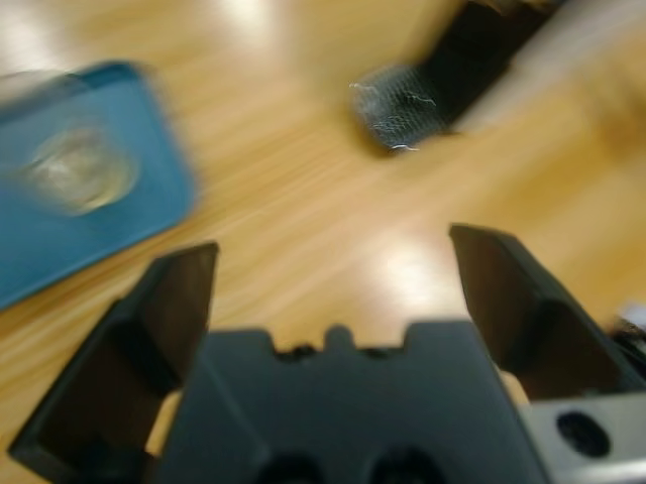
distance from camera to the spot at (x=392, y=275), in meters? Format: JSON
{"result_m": 0.299}
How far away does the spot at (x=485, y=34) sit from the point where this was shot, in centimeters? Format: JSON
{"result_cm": 22.9}
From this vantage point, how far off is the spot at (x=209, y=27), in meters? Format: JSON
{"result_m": 0.301}
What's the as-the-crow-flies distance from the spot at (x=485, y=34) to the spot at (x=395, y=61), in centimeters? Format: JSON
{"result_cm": 11.8}
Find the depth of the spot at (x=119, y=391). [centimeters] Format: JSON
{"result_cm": 7.0}
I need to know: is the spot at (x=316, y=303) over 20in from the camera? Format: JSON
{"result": false}
